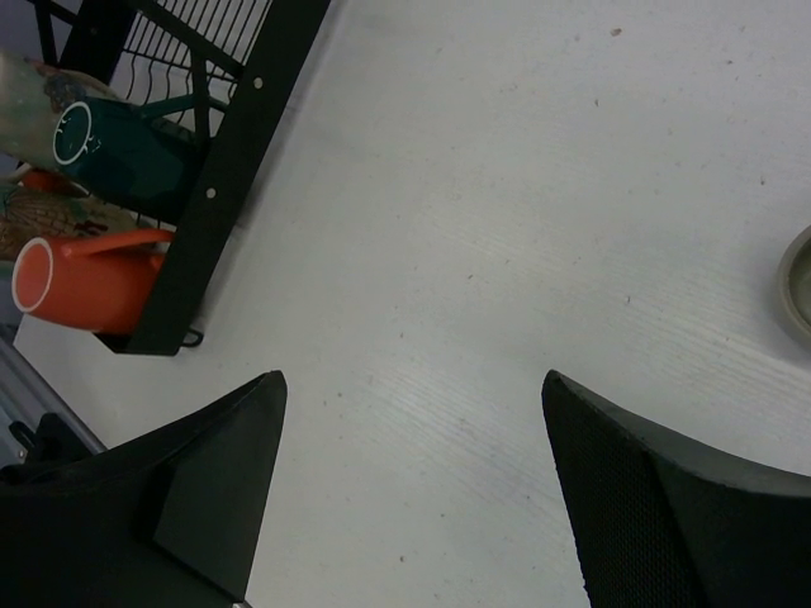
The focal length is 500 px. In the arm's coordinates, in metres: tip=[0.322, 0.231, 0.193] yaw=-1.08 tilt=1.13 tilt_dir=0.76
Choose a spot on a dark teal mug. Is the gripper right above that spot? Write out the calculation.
Dark teal mug: pixel (117, 148)
Spot straight below the gripper: (555, 388)
Offset right in the image: about -0.264 m
Offset up in the image: about 0.165 m
Image right, in the arm's axes = (cos(yaw), sin(yaw)) = (cos(-1.08), sin(-1.08)) = (0.471, -0.882)
Image up, in the arm's axes = (-sin(yaw), cos(yaw)) = (0.882, 0.471)
Move = offset right * image right + offset up * image up = -0.264 * (0.471, -0.882) + 0.165 * (0.882, 0.471) = (0.021, 0.311) m
Target = tip + move = (0.322, 0.231) + (0.021, 0.311) = (0.343, 0.542) m
Length of the move = sqrt(0.021^2 + 0.311^2) = 0.312 m
Lined up (within 0.02 m)? 0.312 >= 0.02, so no
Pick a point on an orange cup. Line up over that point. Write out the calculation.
Orange cup: pixel (83, 284)
Spot straight below the gripper: (555, 388)
Offset right in the image: about -0.319 m
Offset up in the image: about 0.078 m
Image right, in the arm's axes = (cos(yaw), sin(yaw)) = (cos(-1.08), sin(-1.08)) = (0.471, -0.882)
Image up, in the arm's axes = (-sin(yaw), cos(yaw)) = (0.882, 0.471)
Move = offset right * image right + offset up * image up = -0.319 * (0.471, -0.882) + 0.078 * (0.882, 0.471) = (-0.081, 0.318) m
Target = tip + move = (0.322, 0.231) + (-0.081, 0.318) = (0.241, 0.549) m
Length of the move = sqrt((-0.081)^2 + 0.318^2) = 0.328 m
Lined up before moving (within 0.02 m)? 0.328 >= 0.02, so no
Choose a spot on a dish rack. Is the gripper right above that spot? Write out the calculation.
Dish rack: pixel (198, 56)
Spot straight below the gripper: (555, 388)
Offset right in the image: about -0.209 m
Offset up in the image: about 0.230 m
Image right, in the arm's axes = (cos(yaw), sin(yaw)) = (cos(-1.08), sin(-1.08)) = (0.471, -0.882)
Image up, in the arm's axes = (-sin(yaw), cos(yaw)) = (0.882, 0.471)
Move = offset right * image right + offset up * image up = -0.209 * (0.471, -0.882) + 0.230 * (0.882, 0.471) = (0.104, 0.293) m
Target = tip + move = (0.322, 0.231) + (0.104, 0.293) = (0.426, 0.524) m
Length of the move = sqrt(0.104^2 + 0.293^2) = 0.311 m
Lined up (within 0.02 m)? 0.311 >= 0.02, so no
